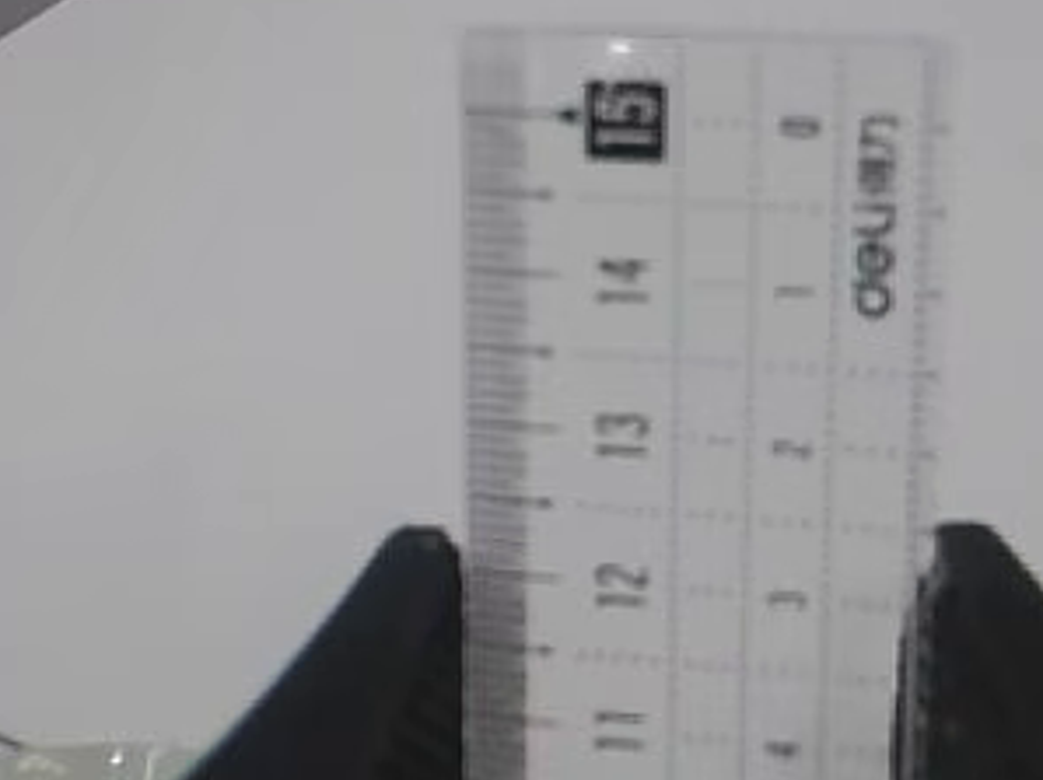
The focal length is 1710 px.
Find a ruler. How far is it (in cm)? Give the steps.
Position in the image: (701, 215)
Endpoints: (470, 577), (915, 577)
Size in the image = 915 - 470 = 445 px
Real size ~ 2.8 cm
Depth = focal length * real size / size in the image = 1710 * 2.8 / 445 = 10.8 cm
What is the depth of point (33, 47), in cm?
82.8
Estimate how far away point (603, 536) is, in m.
0.108
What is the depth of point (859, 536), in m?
0.106
